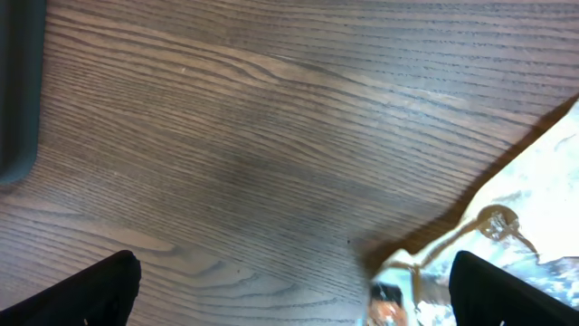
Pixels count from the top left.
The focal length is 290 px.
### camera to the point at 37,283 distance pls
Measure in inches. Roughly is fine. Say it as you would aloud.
eleven inches

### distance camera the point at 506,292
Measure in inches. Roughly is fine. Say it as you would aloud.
three inches

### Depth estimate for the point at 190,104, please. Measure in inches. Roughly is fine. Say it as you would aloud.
nine inches

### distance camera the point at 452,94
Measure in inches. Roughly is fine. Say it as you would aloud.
eight inches

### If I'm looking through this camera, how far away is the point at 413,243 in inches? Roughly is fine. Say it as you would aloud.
eight inches

